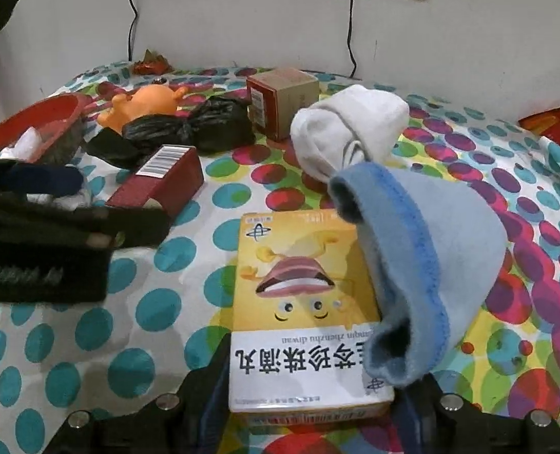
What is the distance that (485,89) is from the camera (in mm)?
272

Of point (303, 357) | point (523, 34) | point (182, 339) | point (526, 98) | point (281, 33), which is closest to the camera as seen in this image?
point (303, 357)

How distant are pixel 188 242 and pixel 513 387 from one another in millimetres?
180

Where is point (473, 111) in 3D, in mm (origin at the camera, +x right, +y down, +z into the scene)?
(210, -135, 287)

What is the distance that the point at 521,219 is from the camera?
0.549 feet

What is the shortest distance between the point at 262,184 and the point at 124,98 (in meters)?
0.138

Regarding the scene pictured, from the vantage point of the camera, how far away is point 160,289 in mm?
150

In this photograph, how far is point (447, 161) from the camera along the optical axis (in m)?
0.215

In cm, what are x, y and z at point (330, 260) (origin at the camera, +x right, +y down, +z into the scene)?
(1.9, 1.2, 11.8)

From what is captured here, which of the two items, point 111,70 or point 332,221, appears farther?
point 111,70

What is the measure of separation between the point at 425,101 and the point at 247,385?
32.5 centimetres

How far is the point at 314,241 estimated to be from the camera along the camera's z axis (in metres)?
0.125

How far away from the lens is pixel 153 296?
14.7cm

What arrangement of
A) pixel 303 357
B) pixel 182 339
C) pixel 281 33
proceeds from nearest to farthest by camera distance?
1. pixel 303 357
2. pixel 182 339
3. pixel 281 33

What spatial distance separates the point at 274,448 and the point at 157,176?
0.489 feet

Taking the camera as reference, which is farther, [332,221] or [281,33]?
[281,33]

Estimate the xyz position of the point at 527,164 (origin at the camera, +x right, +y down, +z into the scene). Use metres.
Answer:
(0.220, -0.064, 0.216)

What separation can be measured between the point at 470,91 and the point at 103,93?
489 mm

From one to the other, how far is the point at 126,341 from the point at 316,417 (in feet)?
0.316

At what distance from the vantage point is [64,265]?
80mm

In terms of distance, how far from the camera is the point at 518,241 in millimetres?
154

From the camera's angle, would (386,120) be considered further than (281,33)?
No

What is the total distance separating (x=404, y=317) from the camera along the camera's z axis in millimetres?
76
